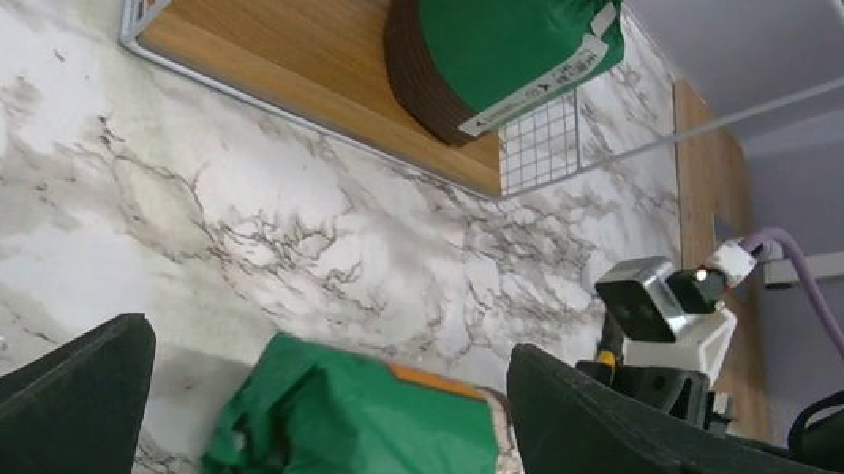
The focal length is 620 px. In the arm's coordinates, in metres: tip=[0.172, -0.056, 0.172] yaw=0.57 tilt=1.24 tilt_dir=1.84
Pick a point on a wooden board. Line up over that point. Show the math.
Wooden board: pixel (280, 15)
Spot straight below the gripper: (92, 395)
Offset right in the picture: about 0.079 m
Offset up in the picture: about 0.221 m
Picture right, in the arm's axes = (cos(yaw), sin(yaw)) = (cos(0.57), sin(0.57)) = (0.842, 0.540)
Picture up, in the arm's axes = (-sin(yaw), cos(yaw)) = (-0.540, 0.842)
Move = offset right * picture right + offset up * picture up = 0.079 * (0.842, 0.540) + 0.221 * (-0.540, 0.842) = (-0.053, 0.229) m
Target = tip + move = (0.172, -0.056) + (-0.053, 0.229) = (0.119, 0.173) m
Distance to move = sqrt((-0.053)^2 + 0.229^2) = 0.235 m
Lined up before the move (within 0.02 m)? 0.235 >= 0.02, so no
